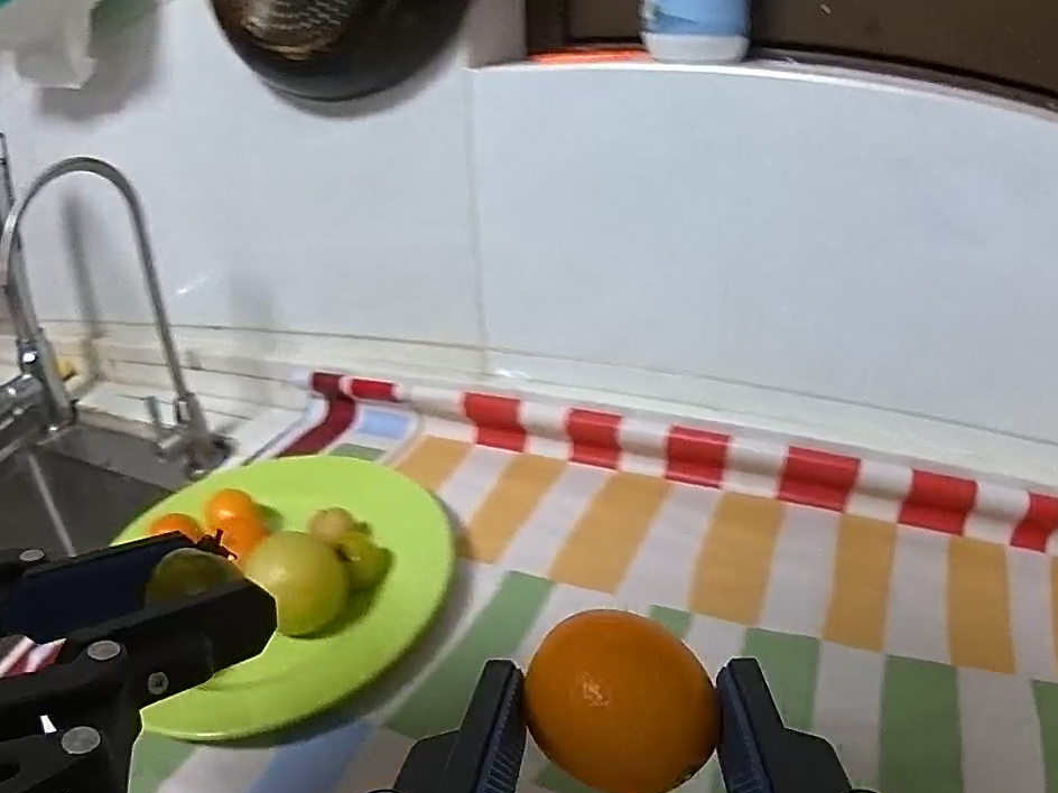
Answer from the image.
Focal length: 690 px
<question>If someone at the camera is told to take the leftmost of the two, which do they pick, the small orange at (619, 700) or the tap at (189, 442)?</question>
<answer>The tap</answer>
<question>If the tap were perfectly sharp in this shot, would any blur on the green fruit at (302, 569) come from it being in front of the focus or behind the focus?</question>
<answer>In front of the focus</answer>
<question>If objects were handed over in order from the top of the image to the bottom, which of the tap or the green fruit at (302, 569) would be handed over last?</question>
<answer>The green fruit</answer>
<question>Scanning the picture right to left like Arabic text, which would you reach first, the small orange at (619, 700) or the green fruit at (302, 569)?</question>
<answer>The small orange</answer>
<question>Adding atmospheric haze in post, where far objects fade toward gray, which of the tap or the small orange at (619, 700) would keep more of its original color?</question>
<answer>The small orange</answer>
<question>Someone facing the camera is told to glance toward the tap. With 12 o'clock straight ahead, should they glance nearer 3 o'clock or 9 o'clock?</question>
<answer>3 o'clock</answer>
